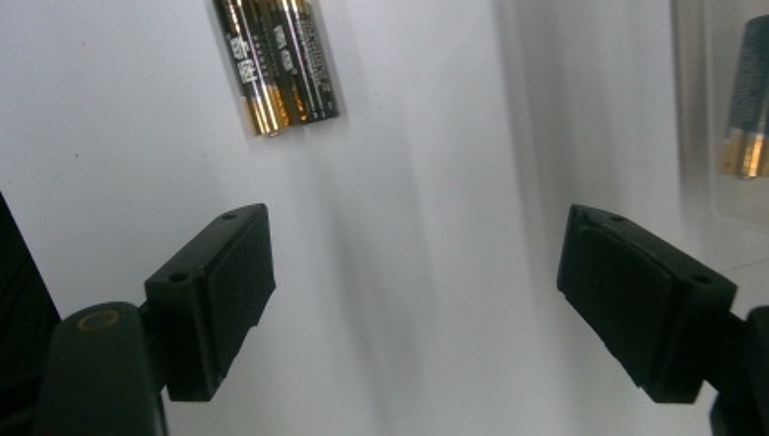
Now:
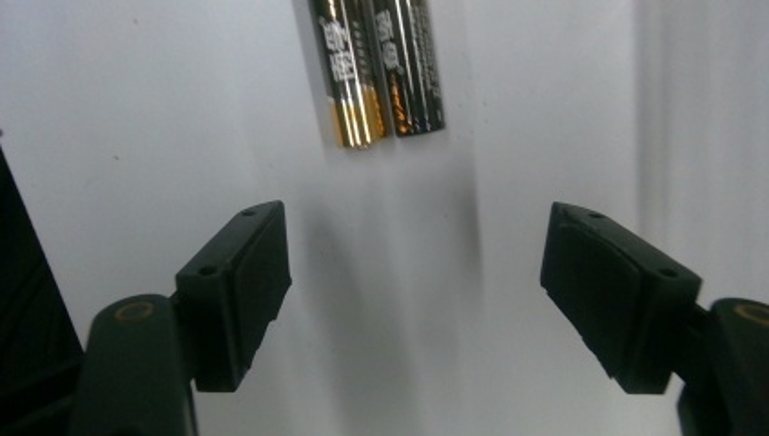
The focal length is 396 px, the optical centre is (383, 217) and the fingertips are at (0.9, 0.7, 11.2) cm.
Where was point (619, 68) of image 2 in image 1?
[487, 59]
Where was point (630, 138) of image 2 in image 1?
[503, 119]
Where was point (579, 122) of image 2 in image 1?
[458, 106]
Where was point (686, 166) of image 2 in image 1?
[553, 140]
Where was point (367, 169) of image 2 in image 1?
[284, 153]
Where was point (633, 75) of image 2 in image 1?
[500, 64]
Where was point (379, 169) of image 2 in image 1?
[295, 152]
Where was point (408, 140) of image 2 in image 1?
[313, 127]
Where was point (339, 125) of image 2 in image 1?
[252, 117]
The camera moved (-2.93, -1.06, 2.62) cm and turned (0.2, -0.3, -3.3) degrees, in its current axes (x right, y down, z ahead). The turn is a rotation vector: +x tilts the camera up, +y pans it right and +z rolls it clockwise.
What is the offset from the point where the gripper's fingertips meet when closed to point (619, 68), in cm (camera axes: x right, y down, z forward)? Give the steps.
Match in image 1: (487, 59)
Lens distortion: small
Without the rotation = (487, 59) rotated by (-0.2, 0.3, 3.3) degrees = (498, 67)
Shift in x = 498 - 619 = -121 px
Pixels from centre = 498 - 383 = 115 px
Depth = (focal length * move right - pixels from centre * move ahead) / shift = (396 * (-2.93) - 115 * 2.62) / (-121) = (-1160.28 - 301.3) / (-121) = -1461.58 / (-121) = 12.1 cm
Right of the camera = (x - centre x) * depth / focal length = (619 - 383) * 12.1 / 396 = 7.2 cm
Down from the camera = (y - centre y) * depth / focal length = (68 - 217) * 12.1 / 396 = -4.6 cm
Offset = (right, down, depth) - fingertips = (7.2, -4.6, 12.1) - (0.9, 0.7, 11.2) = (6.3, -5.3, 0.9) cm
Between the fingers? no
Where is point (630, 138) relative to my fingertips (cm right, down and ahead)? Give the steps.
Match in image 1: (503, 119)
Lens distortion: small
Without the rotation = (503, 119) rotated by (-0.2, 0.3, 3.3) degrees = (511, 127)
Shift in x = 511 - 630 = -119 px
Pixels from centre = 511 - 383 = 128 px
Depth = (focal length * move right - pixels from centre * move ahead) / shift = (396 * (-2.93) - 128 * 2.62) / (-119) = (-1160.28 - 335.36) / (-119) = -1495.64 / (-119) = 12.6 cm
Right of the camera = (x - centre x) * depth / focal length = (630 - 383) * 12.6 / 396 = 7.9 cm
Down from the camera = (y - centre y) * depth / focal length = (138 - 217) * 12.6 / 396 = -2.5 cm
Offset = (right, down, depth) - fingertips = (7.9, -2.5, 12.6) - (0.9, 0.7, 11.2) = (7.0, -3.2, 1.4) cm
Between the fingers? no
